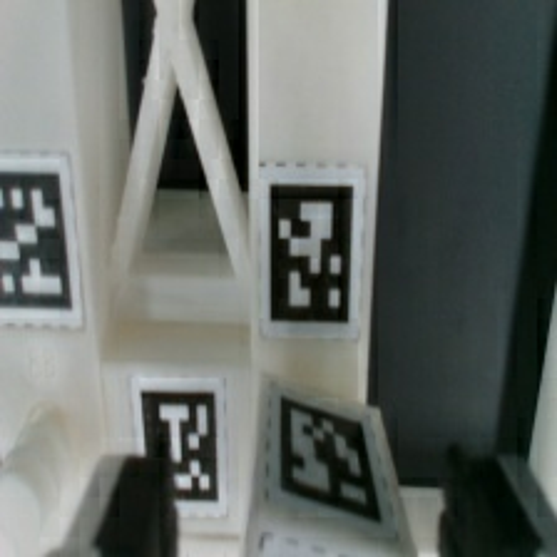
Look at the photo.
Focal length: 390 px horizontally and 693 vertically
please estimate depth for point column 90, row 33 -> About 9.8 cm
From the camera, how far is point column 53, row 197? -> About 9.6 cm
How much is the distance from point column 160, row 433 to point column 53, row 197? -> About 4.3 cm
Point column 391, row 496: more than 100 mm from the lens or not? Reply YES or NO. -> NO
